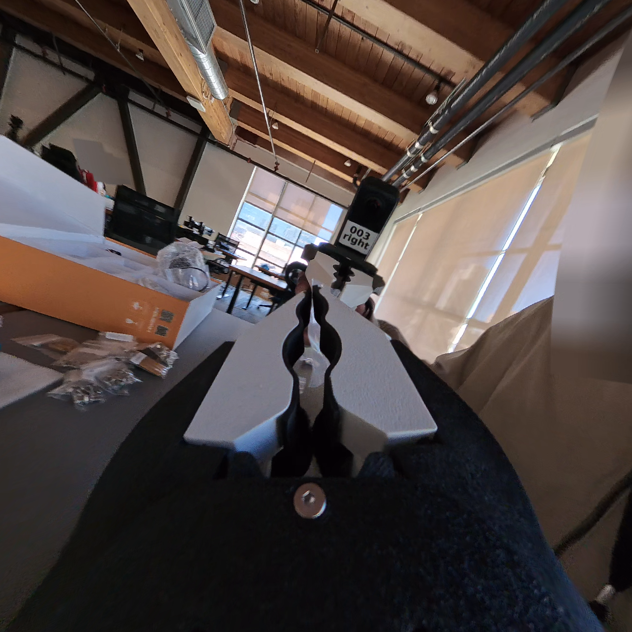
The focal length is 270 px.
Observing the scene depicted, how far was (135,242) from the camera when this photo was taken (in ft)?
6.88

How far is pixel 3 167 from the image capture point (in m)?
0.58

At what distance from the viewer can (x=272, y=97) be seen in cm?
430.4

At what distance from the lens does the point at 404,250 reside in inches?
180.12

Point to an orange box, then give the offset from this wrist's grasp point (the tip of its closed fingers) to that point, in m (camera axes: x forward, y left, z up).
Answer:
(85,297), offset (0.220, 0.323, 0.011)

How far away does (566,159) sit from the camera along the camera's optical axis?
79.64 inches

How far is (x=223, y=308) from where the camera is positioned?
12.709 feet

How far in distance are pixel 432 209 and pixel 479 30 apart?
2109mm

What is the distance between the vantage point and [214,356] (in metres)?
0.09

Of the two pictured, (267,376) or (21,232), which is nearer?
(267,376)

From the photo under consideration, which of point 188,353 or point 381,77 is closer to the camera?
point 188,353

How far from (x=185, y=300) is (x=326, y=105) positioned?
15.818ft

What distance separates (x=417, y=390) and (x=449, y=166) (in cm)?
499.5

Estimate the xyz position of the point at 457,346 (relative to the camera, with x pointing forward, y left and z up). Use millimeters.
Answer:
(2451, -1304, -278)

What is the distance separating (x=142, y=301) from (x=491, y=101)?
3.12m

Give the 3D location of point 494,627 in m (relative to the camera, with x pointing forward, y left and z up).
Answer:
(0.037, -0.025, -0.043)

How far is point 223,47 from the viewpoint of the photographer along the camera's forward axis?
3.84 meters

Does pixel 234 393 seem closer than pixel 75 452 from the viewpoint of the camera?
Yes
